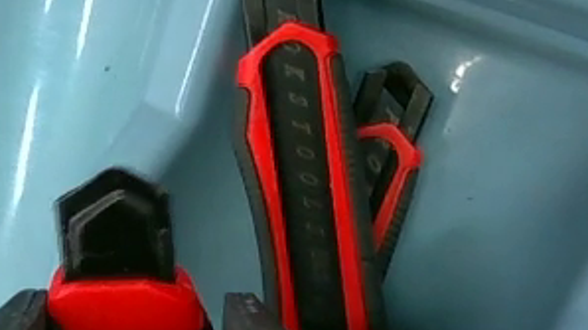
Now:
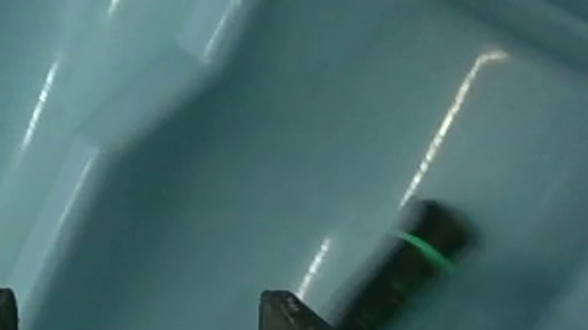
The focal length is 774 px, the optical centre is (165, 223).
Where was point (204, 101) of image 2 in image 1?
out of view
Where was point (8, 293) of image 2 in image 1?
on the gripper
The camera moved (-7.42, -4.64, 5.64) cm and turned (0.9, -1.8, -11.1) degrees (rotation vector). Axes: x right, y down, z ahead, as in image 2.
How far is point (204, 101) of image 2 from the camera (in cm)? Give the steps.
Match in image 1: out of view, so can't triangulate
Depth by eye: about 21.1 cm
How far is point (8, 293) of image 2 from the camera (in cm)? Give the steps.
Match in image 1: it moves with the camera, so can't triangulate
Depth by eye: about 14.7 cm
